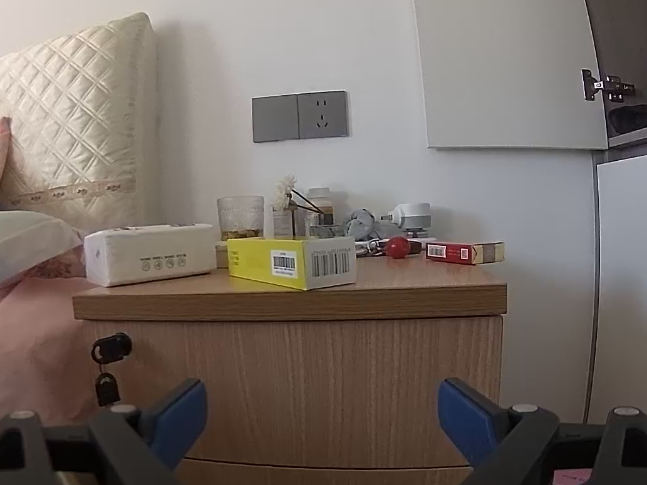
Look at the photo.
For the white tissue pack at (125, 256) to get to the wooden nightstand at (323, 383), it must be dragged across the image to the right.
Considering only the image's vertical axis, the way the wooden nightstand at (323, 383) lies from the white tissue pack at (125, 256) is down.
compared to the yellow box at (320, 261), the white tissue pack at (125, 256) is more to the left in this shot.
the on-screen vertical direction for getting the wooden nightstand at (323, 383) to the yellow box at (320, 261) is up
